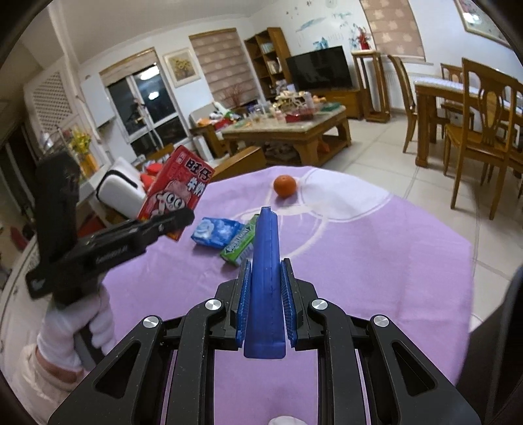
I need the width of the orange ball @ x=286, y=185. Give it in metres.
Roughly 0.039 metres
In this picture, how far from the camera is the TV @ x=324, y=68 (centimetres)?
Roughly 255.1 centimetres
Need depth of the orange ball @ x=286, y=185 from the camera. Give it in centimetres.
Roughly 33.3 centimetres
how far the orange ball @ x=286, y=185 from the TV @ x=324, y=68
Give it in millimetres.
Roughly 3434 millimetres
